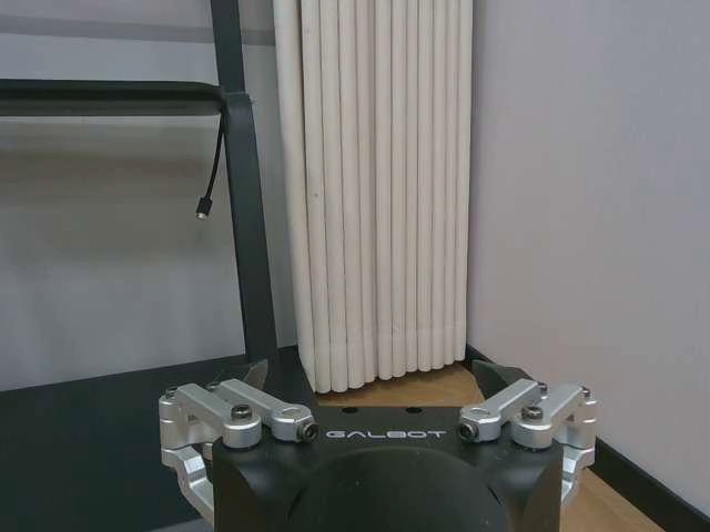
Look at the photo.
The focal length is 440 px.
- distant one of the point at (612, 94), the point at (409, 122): the point at (409, 122)
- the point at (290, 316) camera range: 0.931 m
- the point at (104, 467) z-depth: 0.599 m
